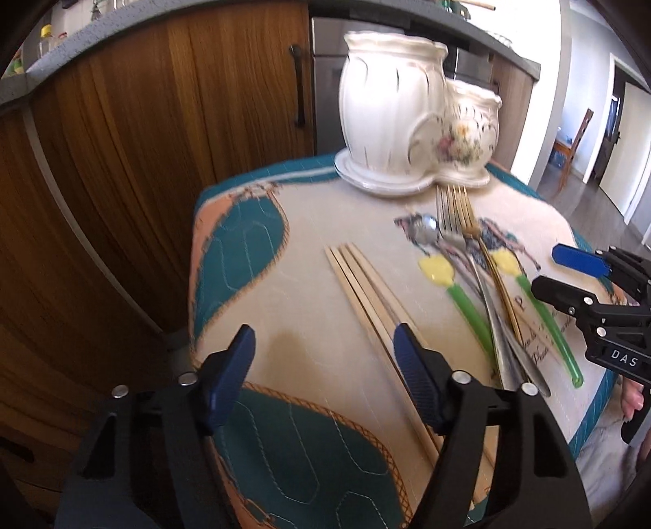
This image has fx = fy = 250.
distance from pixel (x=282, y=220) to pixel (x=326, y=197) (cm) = 5.0
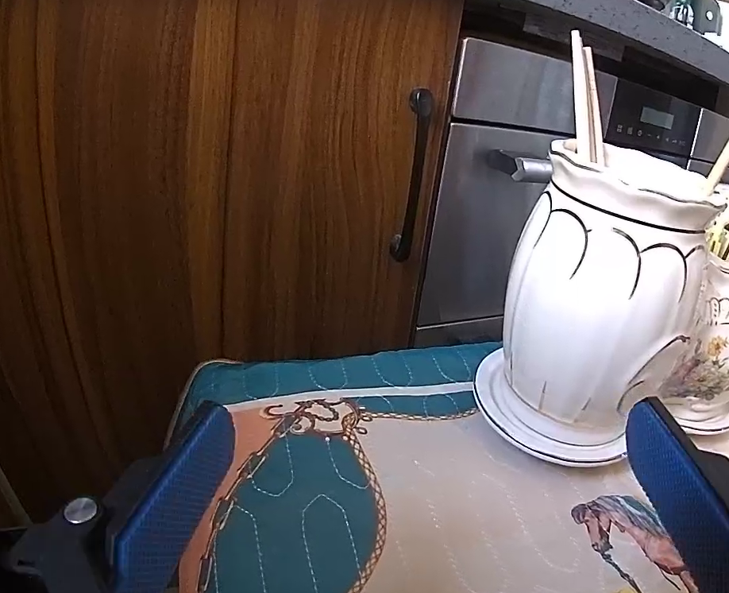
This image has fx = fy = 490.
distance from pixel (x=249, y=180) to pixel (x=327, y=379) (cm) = 18.0
